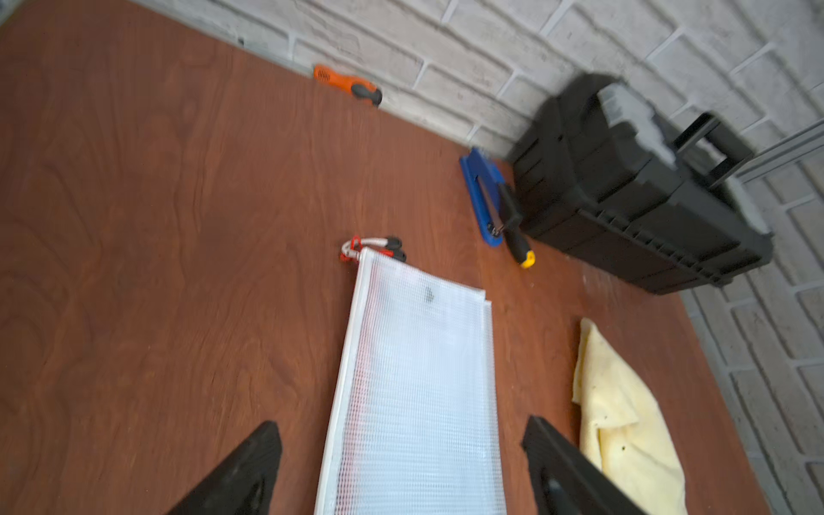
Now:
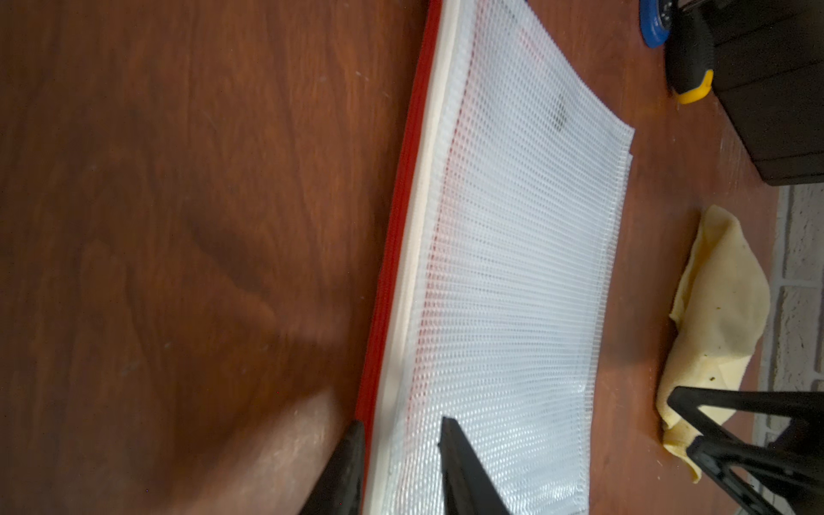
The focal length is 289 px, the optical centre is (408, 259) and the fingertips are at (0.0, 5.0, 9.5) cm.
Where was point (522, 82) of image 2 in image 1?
[402, 289]
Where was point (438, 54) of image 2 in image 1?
[353, 298]
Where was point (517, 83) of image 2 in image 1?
[399, 290]
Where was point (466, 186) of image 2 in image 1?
[375, 341]
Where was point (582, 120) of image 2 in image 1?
[445, 294]
